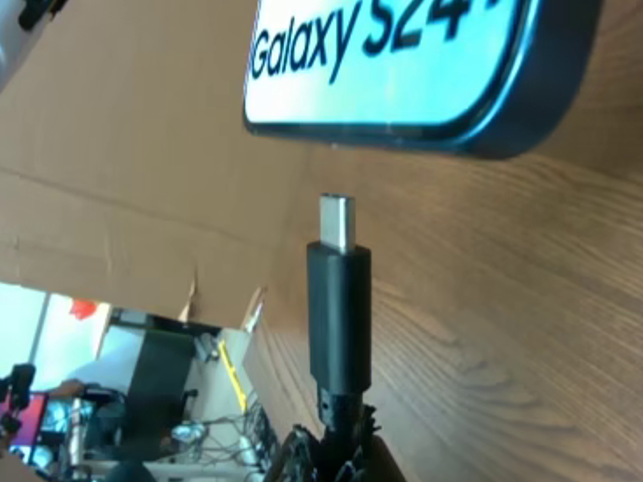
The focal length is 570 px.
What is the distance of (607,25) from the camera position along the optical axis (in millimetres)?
409

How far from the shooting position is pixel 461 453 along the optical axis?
1.424ft

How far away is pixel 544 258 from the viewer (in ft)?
1.341

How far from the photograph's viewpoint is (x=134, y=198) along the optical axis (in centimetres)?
78.9

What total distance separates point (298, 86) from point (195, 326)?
149.10 inches

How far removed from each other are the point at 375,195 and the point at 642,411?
15.56 inches

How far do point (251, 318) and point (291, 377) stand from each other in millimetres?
192

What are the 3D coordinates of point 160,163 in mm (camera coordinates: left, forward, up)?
(217, 787, 104)

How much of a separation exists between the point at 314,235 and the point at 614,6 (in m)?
0.469

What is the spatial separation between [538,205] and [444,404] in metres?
0.179

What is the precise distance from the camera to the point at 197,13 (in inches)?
29.27

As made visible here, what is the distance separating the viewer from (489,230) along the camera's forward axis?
1.535 feet

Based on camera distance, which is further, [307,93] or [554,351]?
[554,351]

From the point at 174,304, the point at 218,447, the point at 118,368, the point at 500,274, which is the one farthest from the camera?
the point at 118,368

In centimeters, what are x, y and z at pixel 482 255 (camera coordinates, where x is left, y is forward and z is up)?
(-13.5, 46.9, -1.2)

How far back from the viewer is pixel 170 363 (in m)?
3.684

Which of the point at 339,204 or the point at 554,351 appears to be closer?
the point at 339,204

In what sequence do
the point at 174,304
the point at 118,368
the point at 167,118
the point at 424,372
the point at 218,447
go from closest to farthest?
the point at 424,372 → the point at 167,118 → the point at 174,304 → the point at 218,447 → the point at 118,368

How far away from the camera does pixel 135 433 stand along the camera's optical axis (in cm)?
363.1

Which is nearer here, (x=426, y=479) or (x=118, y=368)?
(x=426, y=479)

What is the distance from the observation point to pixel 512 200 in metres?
0.452

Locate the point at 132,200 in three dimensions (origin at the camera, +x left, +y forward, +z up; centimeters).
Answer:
(25.6, 78.9, 5.4)

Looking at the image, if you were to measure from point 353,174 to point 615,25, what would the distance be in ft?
1.225
